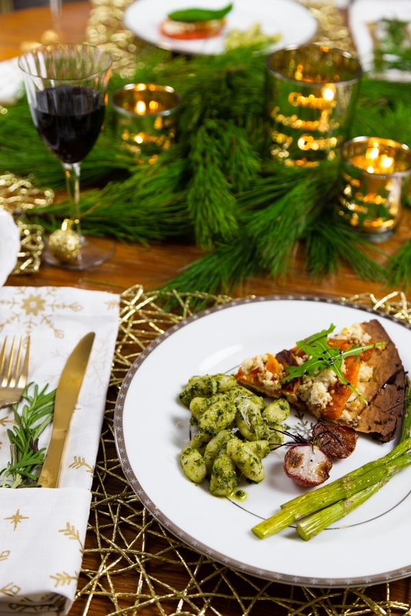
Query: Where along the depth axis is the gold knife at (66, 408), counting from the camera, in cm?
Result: 77.2
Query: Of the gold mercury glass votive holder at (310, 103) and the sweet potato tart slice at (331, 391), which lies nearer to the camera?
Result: sweet potato tart slice
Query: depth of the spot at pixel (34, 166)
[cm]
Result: 106.6
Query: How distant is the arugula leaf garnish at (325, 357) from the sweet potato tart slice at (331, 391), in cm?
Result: 2.4
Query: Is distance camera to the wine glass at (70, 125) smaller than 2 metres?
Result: yep
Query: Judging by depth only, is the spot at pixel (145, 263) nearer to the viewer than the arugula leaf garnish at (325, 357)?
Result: nope
